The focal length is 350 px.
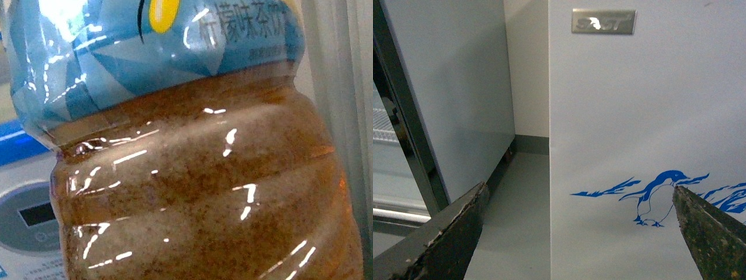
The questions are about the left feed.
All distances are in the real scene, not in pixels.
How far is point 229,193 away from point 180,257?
0.014m

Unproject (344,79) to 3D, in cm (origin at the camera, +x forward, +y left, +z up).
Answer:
(64.9, -29.4, 11.3)

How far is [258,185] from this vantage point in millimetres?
65

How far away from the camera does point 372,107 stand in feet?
1.906

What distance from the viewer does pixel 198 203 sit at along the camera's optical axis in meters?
0.065

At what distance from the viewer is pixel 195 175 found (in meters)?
0.064

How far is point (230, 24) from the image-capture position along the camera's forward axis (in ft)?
0.207

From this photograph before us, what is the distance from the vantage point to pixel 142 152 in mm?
65

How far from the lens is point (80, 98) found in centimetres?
6.4

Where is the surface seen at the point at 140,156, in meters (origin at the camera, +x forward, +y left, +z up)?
(0.065, 0.008, -0.003)

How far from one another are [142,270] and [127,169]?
0.018 meters

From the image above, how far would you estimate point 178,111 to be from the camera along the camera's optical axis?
0.213 feet

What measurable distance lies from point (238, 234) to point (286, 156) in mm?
17

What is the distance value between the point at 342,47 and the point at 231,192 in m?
0.638

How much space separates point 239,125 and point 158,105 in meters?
0.015

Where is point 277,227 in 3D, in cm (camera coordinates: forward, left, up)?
(6.5, -1.7, -1.6)

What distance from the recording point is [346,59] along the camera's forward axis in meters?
0.616
